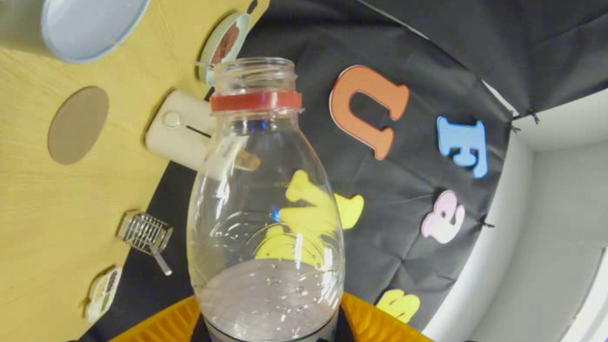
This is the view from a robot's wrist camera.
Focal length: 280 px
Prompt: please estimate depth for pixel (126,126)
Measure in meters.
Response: 0.382

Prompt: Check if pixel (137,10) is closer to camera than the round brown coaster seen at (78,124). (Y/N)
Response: Y

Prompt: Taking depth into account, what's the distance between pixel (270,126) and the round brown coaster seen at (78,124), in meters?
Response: 0.297

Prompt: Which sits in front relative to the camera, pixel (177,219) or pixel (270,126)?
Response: pixel (270,126)

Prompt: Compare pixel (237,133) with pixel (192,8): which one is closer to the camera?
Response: pixel (237,133)

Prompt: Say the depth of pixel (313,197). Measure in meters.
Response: 0.095

